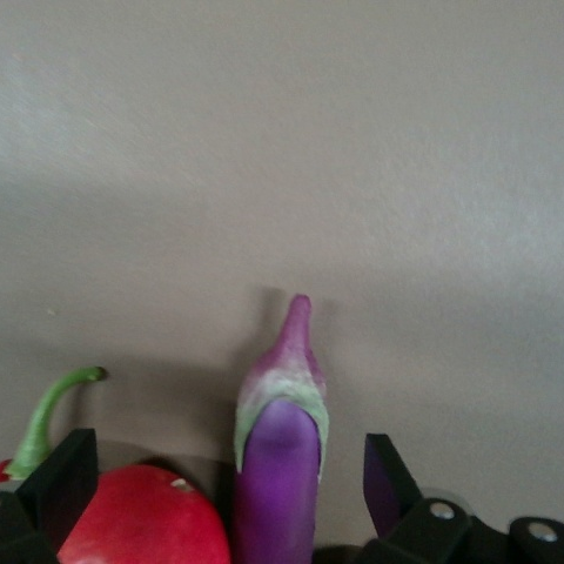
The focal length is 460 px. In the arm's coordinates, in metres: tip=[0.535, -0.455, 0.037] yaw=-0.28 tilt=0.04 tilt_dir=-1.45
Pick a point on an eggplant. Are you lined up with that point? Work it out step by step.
Eggplant: at (279, 492)
Going straight down, the gripper lands at: (232, 446)
Offset right in the picture ~ 0.017 m
Offset up in the picture ~ -0.015 m
Picture right, in the arm's axes = (cos(yaw), sin(yaw)) = (cos(-0.28), sin(-0.28)) = (0.961, -0.276)
Picture up, in the arm's axes = (-sin(yaw), cos(yaw)) = (0.276, 0.961)
Move = offset right * picture right + offset up * picture up = 0.017 * (0.961, -0.276) + (-0.015) * (0.276, 0.961) = (0.012, -0.019) m
Target = tip + move = (0.535, -0.455) + (0.012, -0.019) = (0.547, -0.474) m
Distance to move = sqrt(0.012**2 + (-0.019)**2) = 0.022 m
Lined up (within 0.02 m)? 0.022 >= 0.02, so no
